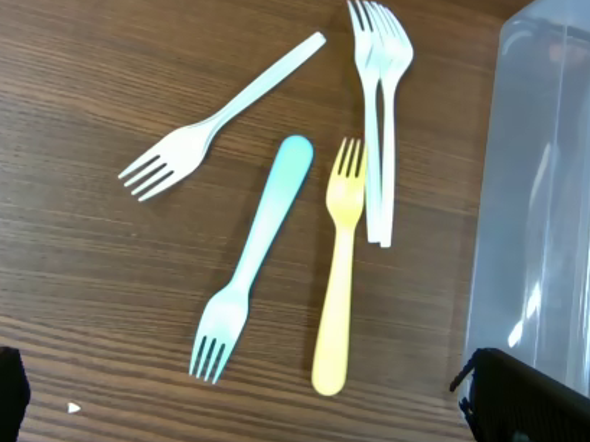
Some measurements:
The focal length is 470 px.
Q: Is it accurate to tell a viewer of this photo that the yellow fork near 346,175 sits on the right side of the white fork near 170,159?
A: Yes.
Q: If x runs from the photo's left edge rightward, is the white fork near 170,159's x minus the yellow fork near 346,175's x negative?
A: Yes.
